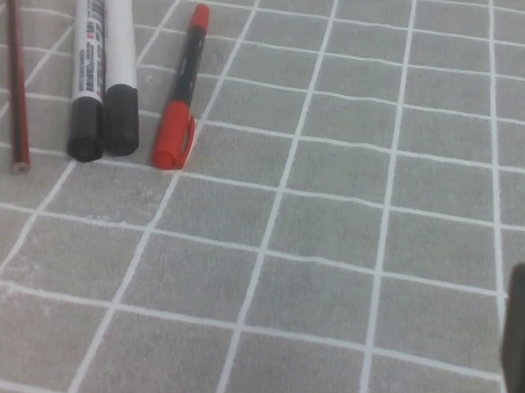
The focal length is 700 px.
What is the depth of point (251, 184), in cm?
31.7
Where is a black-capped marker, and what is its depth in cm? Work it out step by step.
Position in the image: (120, 99)
Endpoints: (106, 69), (135, 69)
Apparent size = 135 - 106 = 29 px
Physical size: about 1.4 cm
Distance from the camera = focal length * physical size / apparent size = 700 * 1.4 / 29 = 33.8 cm
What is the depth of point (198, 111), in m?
0.35
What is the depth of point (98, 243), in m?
0.29
